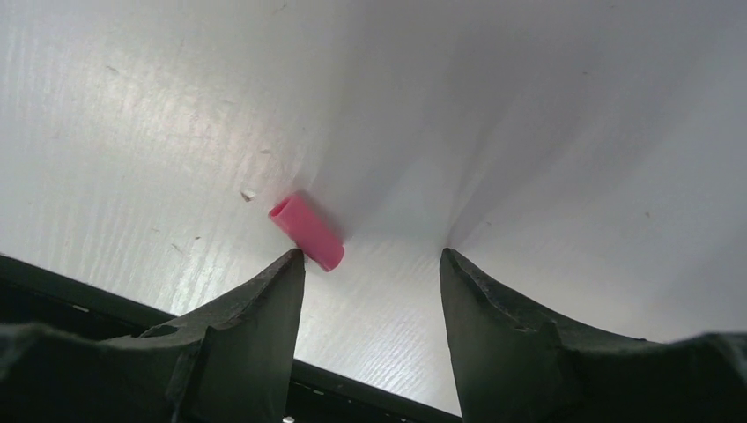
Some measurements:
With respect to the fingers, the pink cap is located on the left.
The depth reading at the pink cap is 140 mm.
